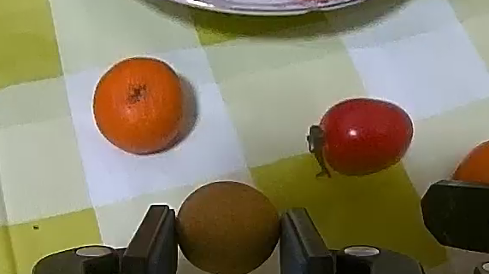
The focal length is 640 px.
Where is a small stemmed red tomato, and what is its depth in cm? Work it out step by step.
Pixel: (362, 137)
Edges: (360, 98), (360, 175)
Size in the image = 175 - 98 = 77 px
Physical size ≈ 2.7 cm
Distance = focal length · physical size / size in the image = 640 · 2.7 / 77 = 22.4 cm
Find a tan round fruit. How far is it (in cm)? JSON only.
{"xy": [228, 221], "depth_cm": 14.9}
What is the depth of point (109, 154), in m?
0.230
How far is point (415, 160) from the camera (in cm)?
23.6
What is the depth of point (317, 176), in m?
0.230
